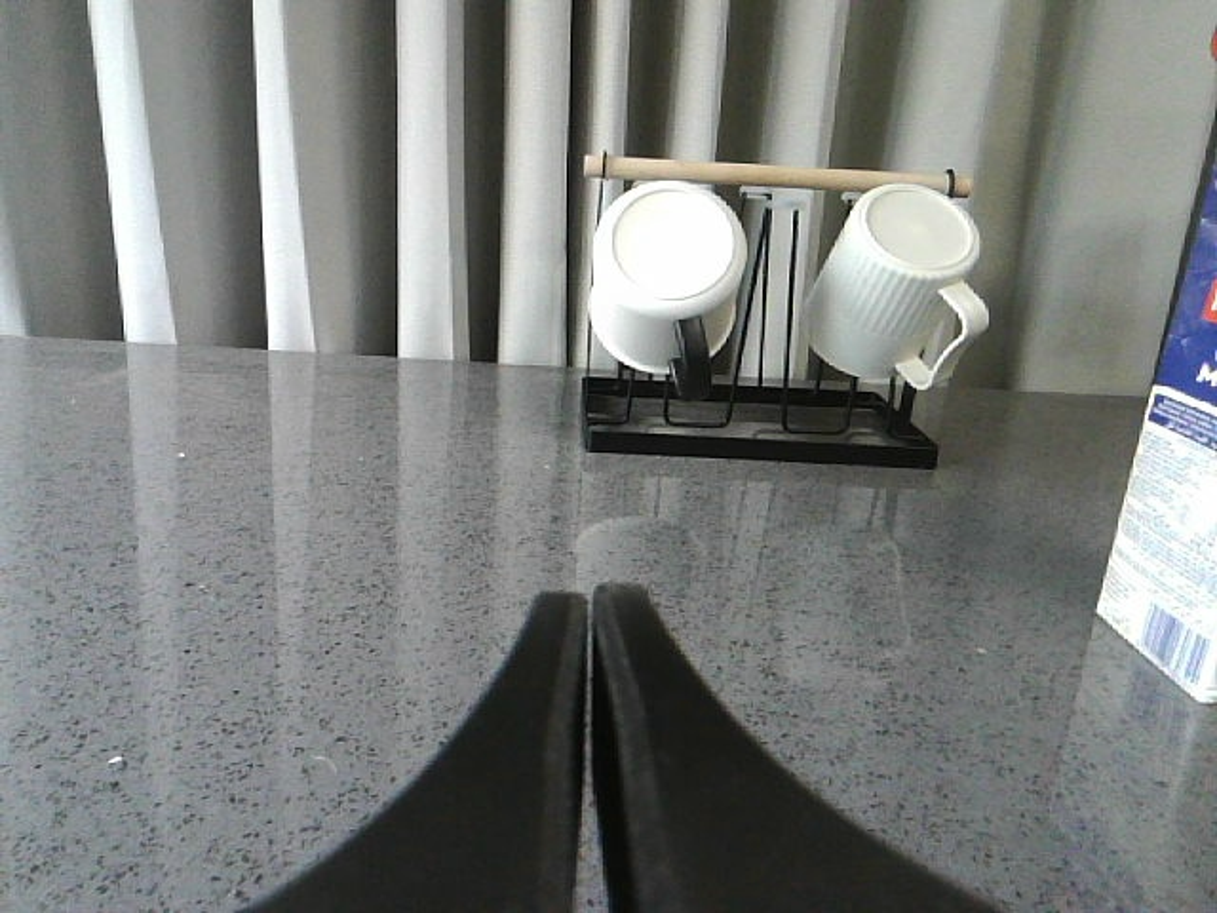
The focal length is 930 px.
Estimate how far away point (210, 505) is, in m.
0.465
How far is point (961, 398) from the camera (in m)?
0.762
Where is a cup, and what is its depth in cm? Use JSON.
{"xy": [888, 286], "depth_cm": 53.0}
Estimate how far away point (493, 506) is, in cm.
48.8
